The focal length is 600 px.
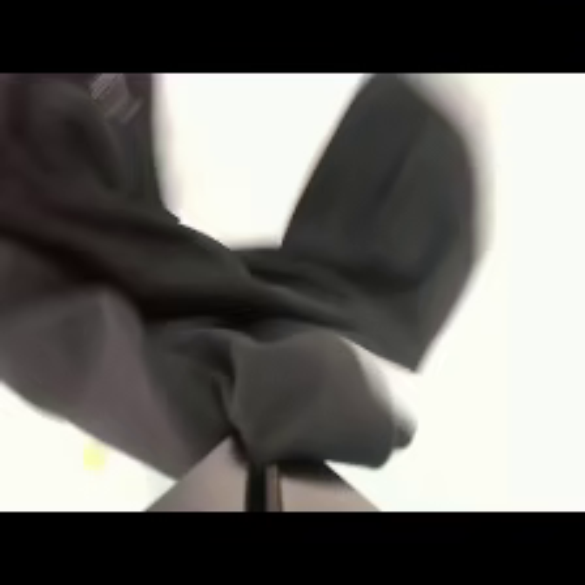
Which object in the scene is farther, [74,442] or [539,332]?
[74,442]

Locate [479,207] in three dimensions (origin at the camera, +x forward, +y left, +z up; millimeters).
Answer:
(355, -133, 70)

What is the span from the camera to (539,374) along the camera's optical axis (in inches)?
13.10

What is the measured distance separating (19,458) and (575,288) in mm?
532

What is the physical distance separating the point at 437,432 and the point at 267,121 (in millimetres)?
257

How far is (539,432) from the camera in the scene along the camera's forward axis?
33.1 cm

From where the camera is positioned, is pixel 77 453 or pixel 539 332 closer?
pixel 539 332

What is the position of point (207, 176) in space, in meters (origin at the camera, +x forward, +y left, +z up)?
(0.481, 0.037, 0.120)

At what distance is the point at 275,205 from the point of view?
1.448ft

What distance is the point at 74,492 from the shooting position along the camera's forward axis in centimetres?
56.8

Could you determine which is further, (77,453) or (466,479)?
(77,453)

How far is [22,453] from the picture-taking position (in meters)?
0.616

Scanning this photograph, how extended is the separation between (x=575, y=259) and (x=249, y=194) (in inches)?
9.07

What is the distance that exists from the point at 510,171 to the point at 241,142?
0.670 ft

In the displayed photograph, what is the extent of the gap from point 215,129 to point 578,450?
34.1 centimetres

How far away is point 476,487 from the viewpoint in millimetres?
345

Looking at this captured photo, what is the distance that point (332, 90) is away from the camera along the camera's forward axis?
0.416 metres

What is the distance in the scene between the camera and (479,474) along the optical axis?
1.133 ft

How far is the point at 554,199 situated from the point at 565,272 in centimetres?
4.1

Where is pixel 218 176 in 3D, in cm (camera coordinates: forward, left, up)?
(47.5, 2.9, 11.8)

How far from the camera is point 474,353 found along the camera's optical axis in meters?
0.354
